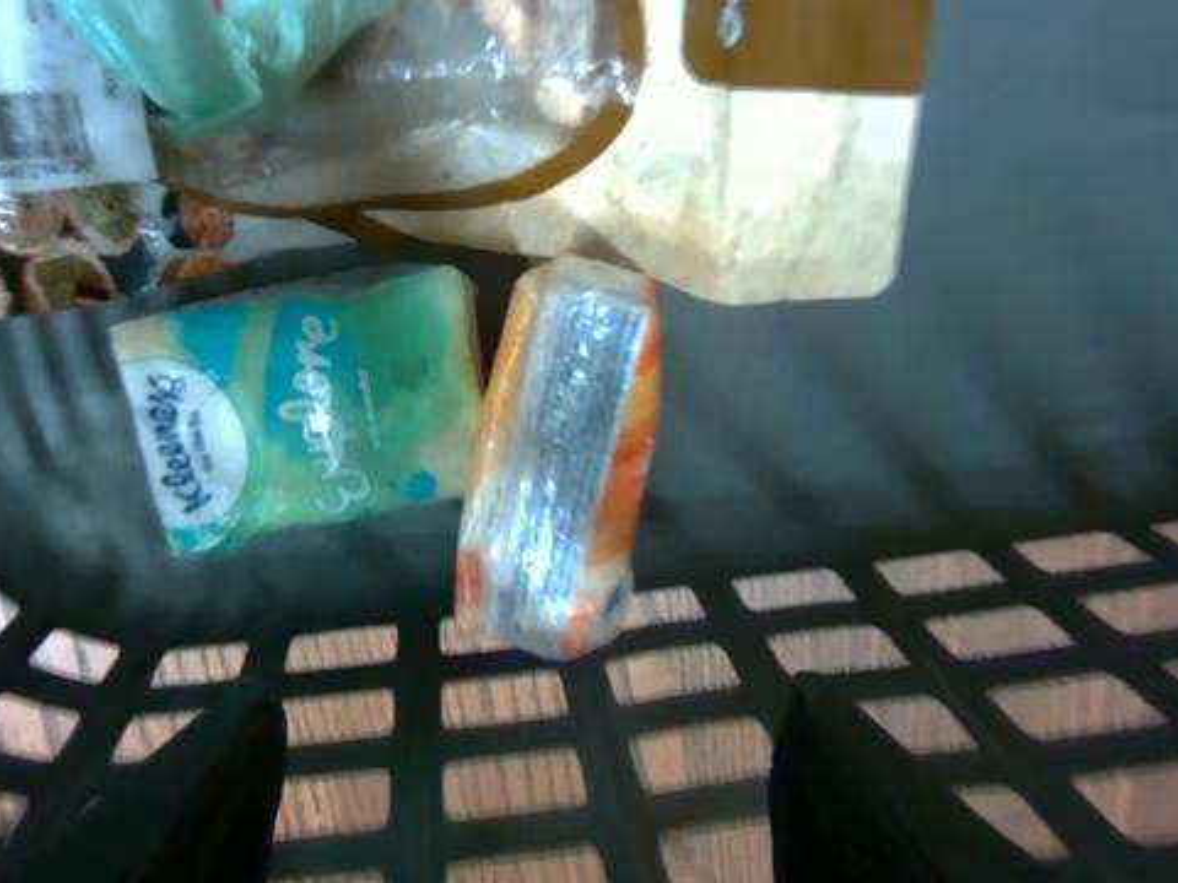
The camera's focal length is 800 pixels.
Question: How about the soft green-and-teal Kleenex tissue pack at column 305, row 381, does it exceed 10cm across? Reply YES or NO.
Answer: NO

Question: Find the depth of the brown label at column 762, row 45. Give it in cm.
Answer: 15.8cm

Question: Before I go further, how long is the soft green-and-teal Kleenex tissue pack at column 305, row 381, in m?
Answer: 0.072m

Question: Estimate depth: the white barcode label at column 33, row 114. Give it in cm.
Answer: 14.4cm

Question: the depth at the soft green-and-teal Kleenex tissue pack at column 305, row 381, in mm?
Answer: 163mm

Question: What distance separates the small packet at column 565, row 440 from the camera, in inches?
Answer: 6.1in

